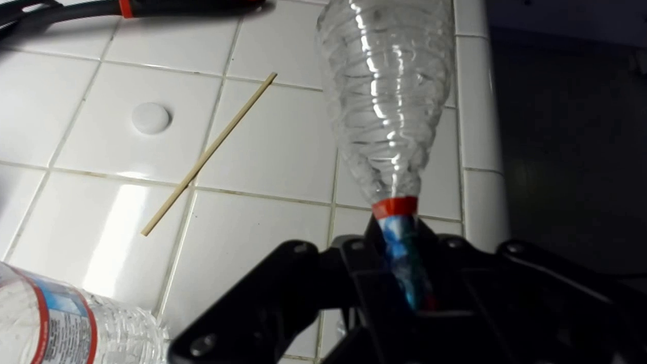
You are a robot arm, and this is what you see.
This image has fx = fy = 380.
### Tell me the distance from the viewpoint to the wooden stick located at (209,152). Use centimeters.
31.9 centimeters

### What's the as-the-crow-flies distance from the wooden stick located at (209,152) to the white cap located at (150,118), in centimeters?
6.5 centimeters

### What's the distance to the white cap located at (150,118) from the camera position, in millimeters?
332 millimeters

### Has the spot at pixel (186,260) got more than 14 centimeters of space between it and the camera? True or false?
true

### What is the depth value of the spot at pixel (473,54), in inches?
15.2 inches

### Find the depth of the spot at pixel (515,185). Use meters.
1.325 meters

